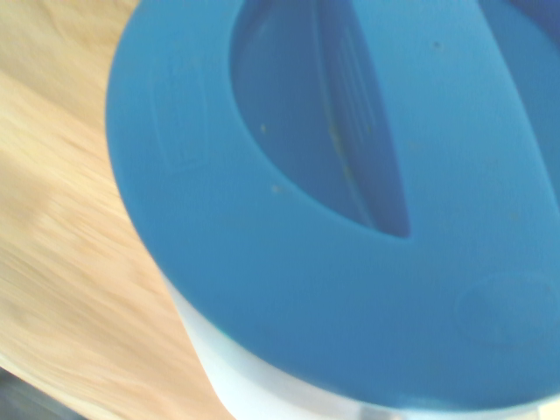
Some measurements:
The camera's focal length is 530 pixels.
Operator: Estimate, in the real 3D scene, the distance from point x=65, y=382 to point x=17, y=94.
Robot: ~24.1 centimetres
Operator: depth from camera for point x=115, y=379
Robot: ~43.9 centimetres
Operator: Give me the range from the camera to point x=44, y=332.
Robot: ~44.0 centimetres
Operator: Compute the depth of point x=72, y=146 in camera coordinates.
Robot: ~44.3 centimetres
